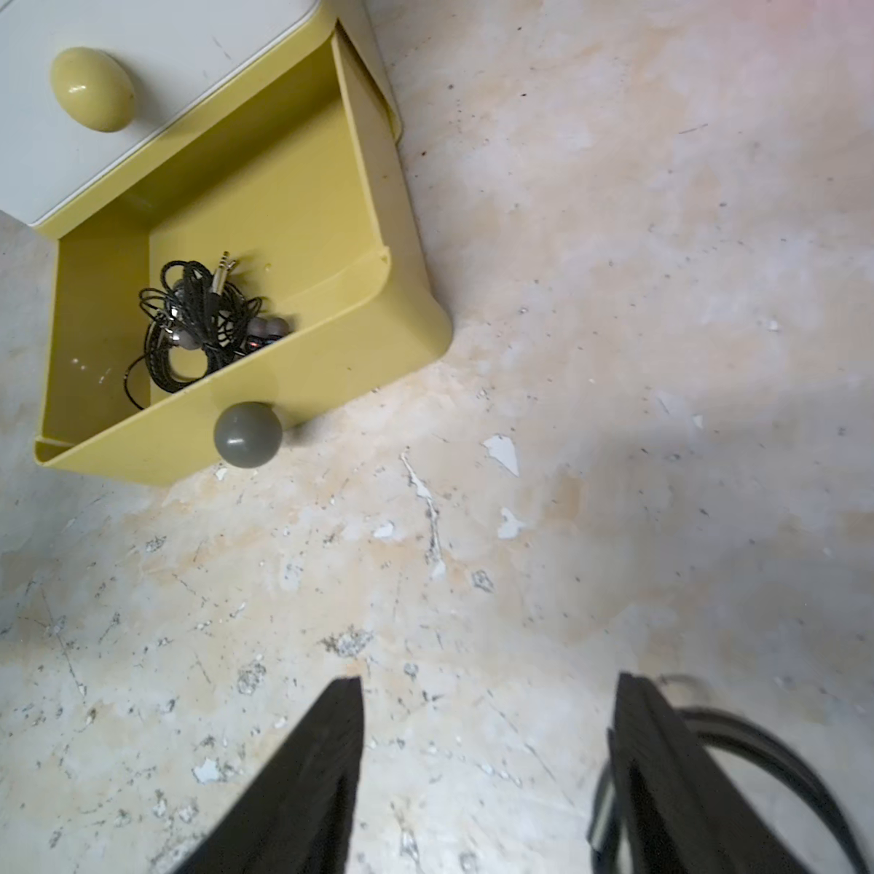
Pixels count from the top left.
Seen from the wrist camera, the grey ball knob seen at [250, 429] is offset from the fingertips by 10.0 centimetres to the left.
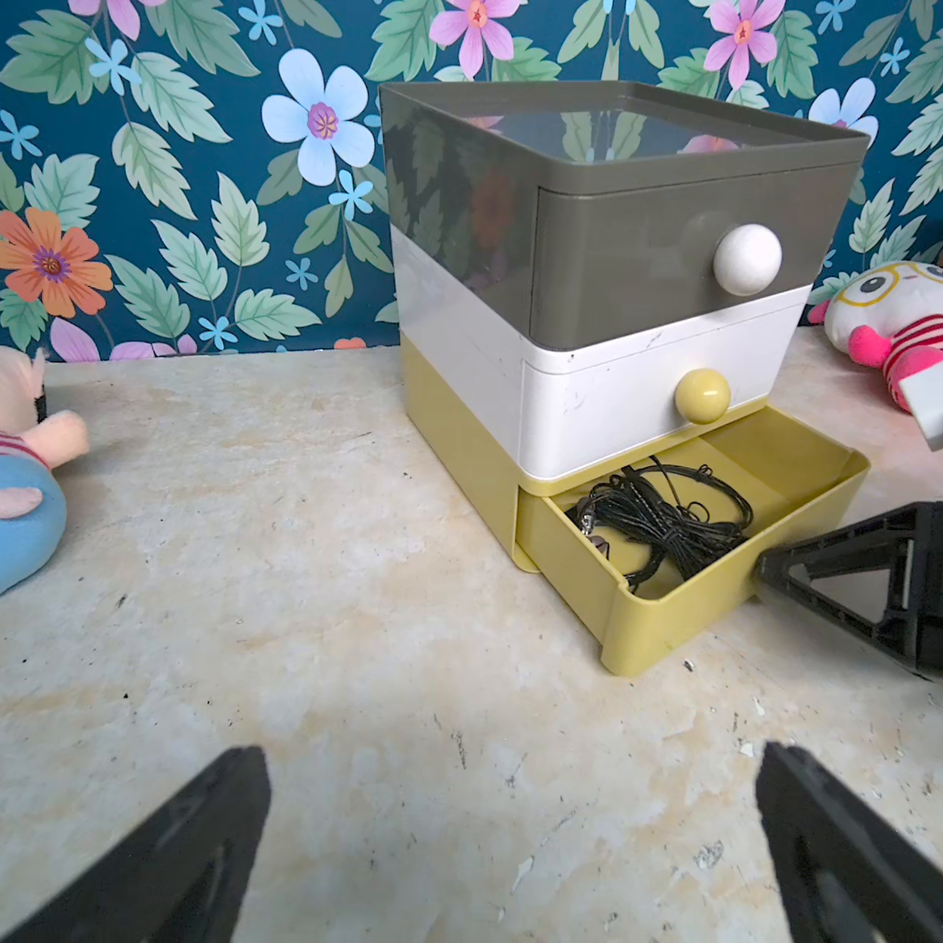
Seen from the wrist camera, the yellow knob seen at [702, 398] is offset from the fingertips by 9.5 centimetres to the right.
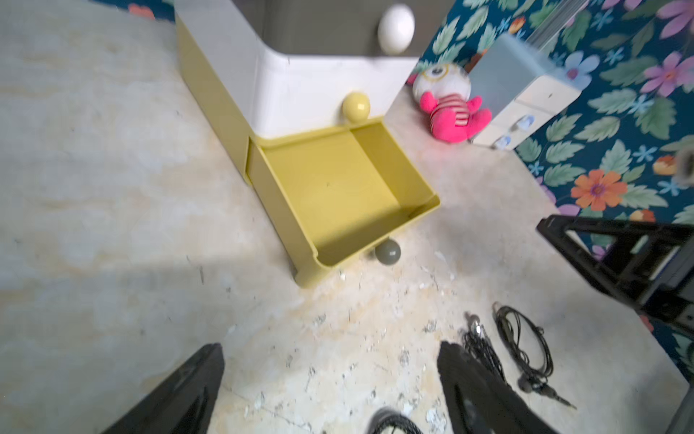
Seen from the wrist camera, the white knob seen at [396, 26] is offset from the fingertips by 4.6 centimetres to the right.
